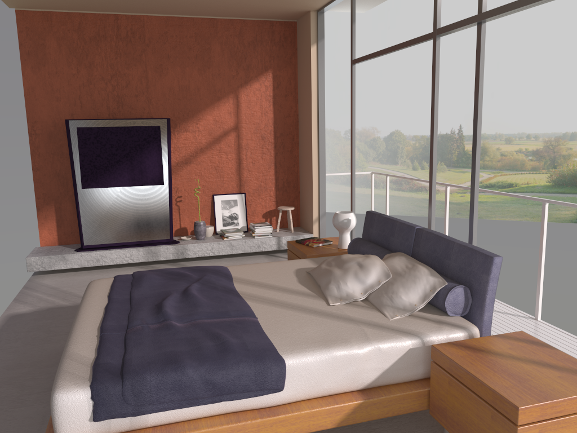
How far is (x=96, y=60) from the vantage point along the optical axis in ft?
20.5

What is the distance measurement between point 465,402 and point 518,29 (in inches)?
847

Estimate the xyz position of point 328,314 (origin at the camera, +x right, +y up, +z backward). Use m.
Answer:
(0.24, -0.59, -3.01)

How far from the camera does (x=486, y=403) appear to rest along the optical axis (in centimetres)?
217

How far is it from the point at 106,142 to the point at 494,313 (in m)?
4.67

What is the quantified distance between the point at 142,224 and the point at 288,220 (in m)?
2.02

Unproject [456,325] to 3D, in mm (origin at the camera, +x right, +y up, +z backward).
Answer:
(941, -609, -2804)

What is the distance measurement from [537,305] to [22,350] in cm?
417

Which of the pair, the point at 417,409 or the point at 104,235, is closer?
the point at 417,409

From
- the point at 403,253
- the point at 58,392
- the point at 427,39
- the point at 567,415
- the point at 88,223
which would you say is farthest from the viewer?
the point at 88,223

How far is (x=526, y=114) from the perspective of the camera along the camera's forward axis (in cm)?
2060

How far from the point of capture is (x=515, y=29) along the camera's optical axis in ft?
66.4

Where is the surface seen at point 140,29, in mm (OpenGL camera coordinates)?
(-1879, 2364, -6324)

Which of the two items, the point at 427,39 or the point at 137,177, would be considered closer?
the point at 427,39

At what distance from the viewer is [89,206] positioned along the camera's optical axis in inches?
238

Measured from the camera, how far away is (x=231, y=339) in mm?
2575

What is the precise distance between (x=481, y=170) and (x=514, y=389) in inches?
829

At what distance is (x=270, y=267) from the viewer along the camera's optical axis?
13.4ft

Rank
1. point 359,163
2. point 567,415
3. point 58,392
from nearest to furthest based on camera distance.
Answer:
point 567,415 → point 58,392 → point 359,163

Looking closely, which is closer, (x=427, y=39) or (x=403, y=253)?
(x=403, y=253)

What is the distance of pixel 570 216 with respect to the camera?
20.6 metres

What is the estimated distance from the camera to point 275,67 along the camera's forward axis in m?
6.88

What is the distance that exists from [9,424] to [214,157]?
444 centimetres
